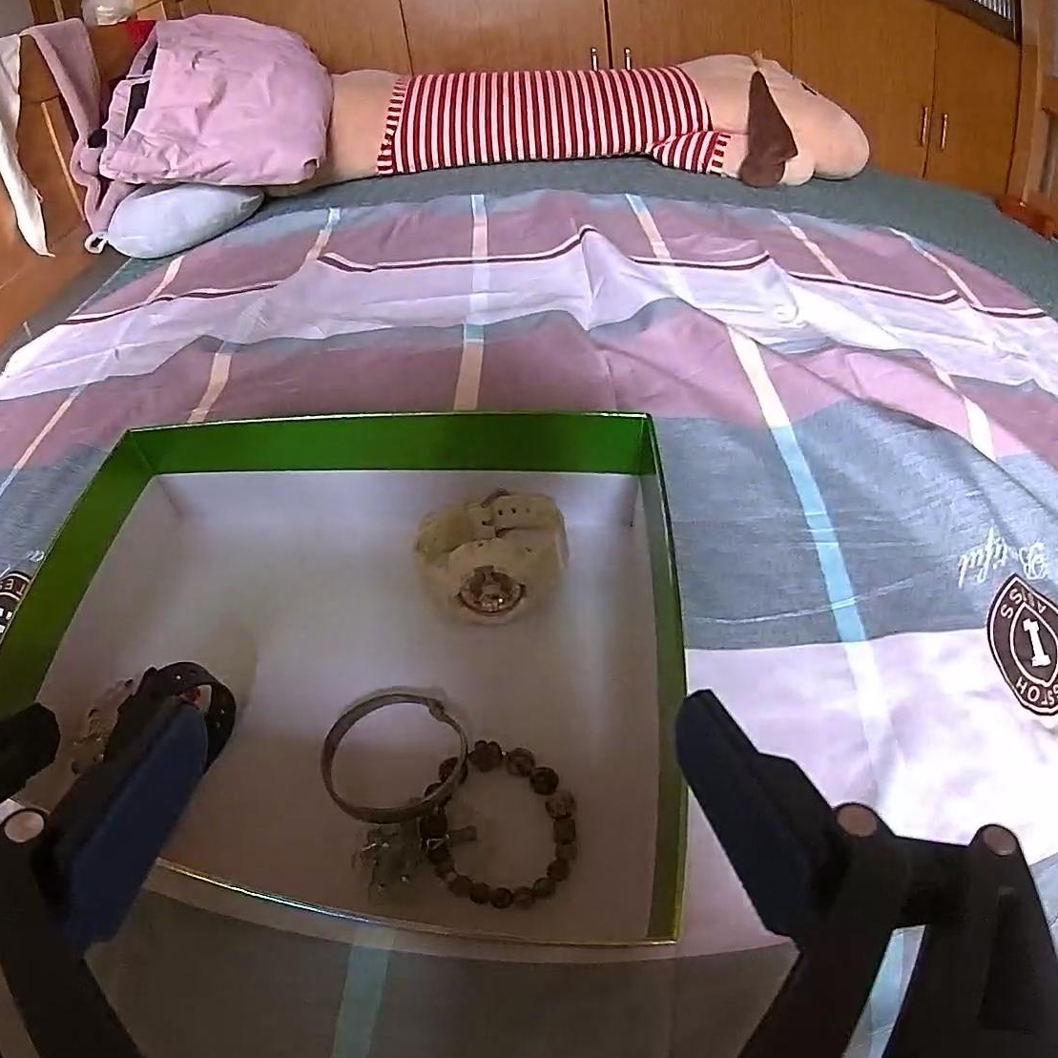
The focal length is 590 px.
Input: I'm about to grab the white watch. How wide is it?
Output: 6.6 centimeters
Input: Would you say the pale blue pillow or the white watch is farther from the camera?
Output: the pale blue pillow
